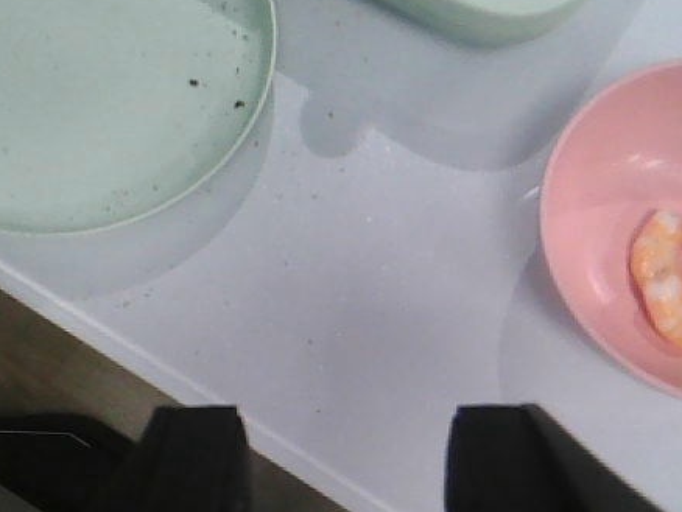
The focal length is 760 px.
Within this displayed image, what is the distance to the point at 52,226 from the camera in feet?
1.095

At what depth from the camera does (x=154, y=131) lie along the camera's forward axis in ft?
1.143

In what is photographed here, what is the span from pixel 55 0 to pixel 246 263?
0.160 m

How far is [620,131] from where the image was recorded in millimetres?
316

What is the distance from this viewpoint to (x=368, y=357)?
0.325m

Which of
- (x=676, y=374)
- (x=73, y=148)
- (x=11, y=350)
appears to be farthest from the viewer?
(x=11, y=350)

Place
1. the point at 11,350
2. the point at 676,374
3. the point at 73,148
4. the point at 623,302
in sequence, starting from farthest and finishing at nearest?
the point at 11,350
the point at 73,148
the point at 623,302
the point at 676,374

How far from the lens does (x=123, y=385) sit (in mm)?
1104

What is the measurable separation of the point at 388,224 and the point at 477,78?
0.274ft

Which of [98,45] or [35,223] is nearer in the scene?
[35,223]

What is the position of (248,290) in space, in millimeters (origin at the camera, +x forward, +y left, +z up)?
(333, 40, -15)

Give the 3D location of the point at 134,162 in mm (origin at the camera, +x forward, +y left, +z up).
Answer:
(345, 93, 42)

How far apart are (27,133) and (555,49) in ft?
0.812

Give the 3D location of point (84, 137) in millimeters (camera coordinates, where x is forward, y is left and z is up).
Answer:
(348, 116, 54)

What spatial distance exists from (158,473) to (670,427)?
279 mm

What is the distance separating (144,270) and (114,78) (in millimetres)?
93

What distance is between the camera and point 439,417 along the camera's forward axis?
31.9 centimetres

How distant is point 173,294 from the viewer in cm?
33.2

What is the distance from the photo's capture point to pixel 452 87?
360 millimetres

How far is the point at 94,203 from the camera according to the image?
33.9 cm

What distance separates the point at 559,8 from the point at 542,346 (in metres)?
0.138

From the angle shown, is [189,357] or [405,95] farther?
[405,95]

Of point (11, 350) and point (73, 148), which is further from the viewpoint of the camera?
point (11, 350)
